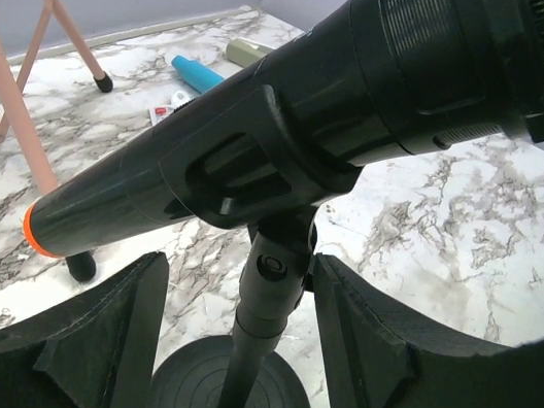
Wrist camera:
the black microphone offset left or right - Right: 4.2 cm
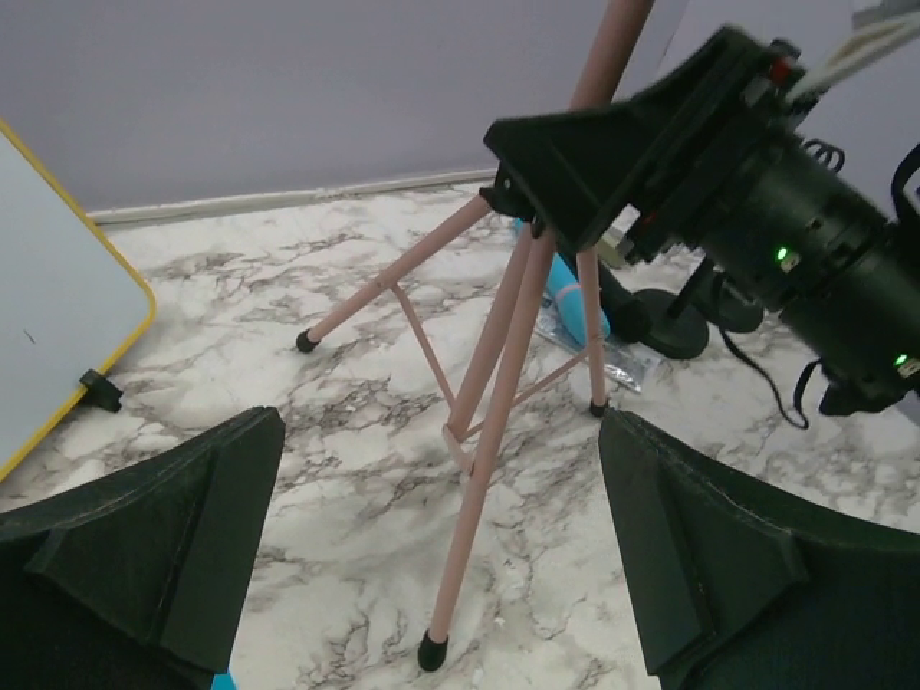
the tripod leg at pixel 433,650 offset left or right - Left: 1.5 cm
